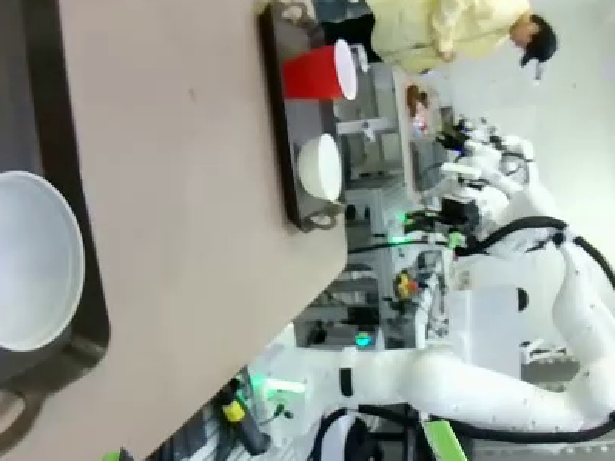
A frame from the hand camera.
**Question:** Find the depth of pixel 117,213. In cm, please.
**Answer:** 50.1 cm.

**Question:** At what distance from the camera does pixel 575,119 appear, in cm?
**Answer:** 432.2 cm.

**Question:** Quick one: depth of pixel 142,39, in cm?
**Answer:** 53.6 cm.

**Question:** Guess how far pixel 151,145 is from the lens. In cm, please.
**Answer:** 55.2 cm.

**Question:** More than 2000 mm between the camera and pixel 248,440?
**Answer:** No.

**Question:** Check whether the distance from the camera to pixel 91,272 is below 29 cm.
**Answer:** No.

